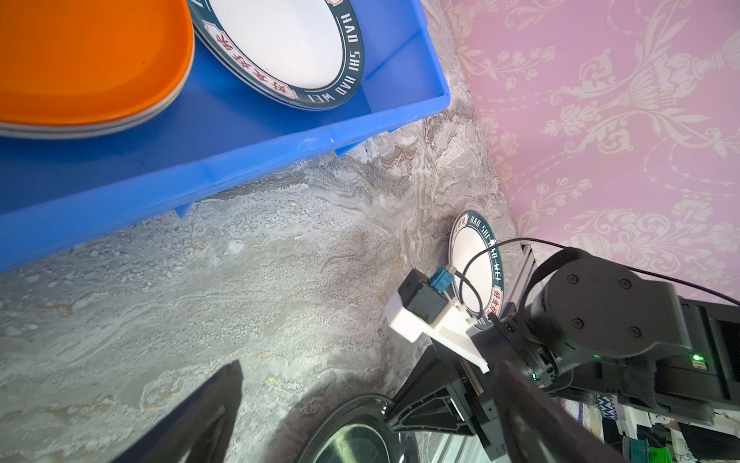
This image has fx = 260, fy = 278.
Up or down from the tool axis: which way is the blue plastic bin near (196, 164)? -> You'd move up.
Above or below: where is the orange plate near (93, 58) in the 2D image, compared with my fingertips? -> The orange plate near (93, 58) appears above the fingertips in the 2D image.
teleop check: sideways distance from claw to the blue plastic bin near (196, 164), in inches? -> Around 2.7 in to the left.
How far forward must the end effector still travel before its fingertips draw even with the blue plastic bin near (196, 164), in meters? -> I'd say 0.044 m.
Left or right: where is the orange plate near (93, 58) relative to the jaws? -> I'm going with left.
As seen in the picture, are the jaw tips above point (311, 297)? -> No.
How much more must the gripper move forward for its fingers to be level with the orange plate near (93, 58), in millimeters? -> Still 98 mm.
